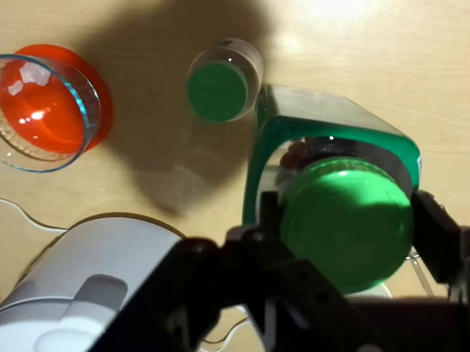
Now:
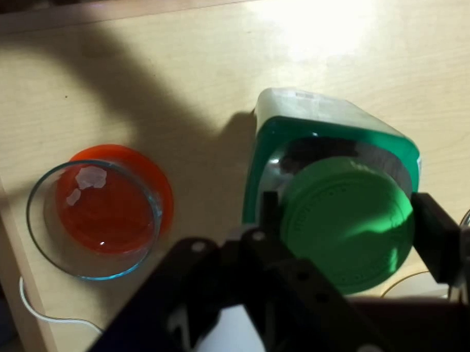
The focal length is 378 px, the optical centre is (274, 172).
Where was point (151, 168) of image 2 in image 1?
[95, 80]
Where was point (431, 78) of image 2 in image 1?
[379, 68]
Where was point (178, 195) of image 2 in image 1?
[117, 113]
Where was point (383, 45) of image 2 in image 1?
[343, 23]
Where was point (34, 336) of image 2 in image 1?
out of view
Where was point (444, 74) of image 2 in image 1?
[393, 67]
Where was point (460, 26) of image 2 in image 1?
[420, 25]
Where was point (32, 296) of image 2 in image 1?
out of view
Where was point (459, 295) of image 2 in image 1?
on the gripper
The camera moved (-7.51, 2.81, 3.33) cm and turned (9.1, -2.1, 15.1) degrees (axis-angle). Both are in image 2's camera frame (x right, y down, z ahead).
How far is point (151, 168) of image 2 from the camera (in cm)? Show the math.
Match in image 1: (95, 80)
Lens distortion: small
Corrected for the turn = (95, 80) rotated by (-9.1, 2.1, -15.1) degrees = (105, 188)
Shift in x = 105 - 151 = -46 px
Pixels from centre = 105 - 274 = -169 px
Depth = (focal length * move right - pixels from centre * move ahead) / shift = (378 * (-7.51) - (-169) * 3.33) / (-46) = (-2838.78 - (-562.77)) / (-46) = -2276.01 / (-46) = 49.5 cm
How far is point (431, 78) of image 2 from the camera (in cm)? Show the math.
Match in image 1: (379, 68)
Lens distortion: small
Corrected for the turn = (379, 68) rotated by (-9.1, 2.1, -15.1) degrees = (368, 104)
Shift in x = 368 - 431 = -63 px
Pixels from centre = 368 - 274 = 94 px
Depth = (focal length * move right - pixels from centre * move ahead) / shift = (378 * (-7.51) - 94 * 3.33) / (-63) = (-2838.78 - 313.02) / (-63) = -3151.8 / (-63) = 50.0 cm
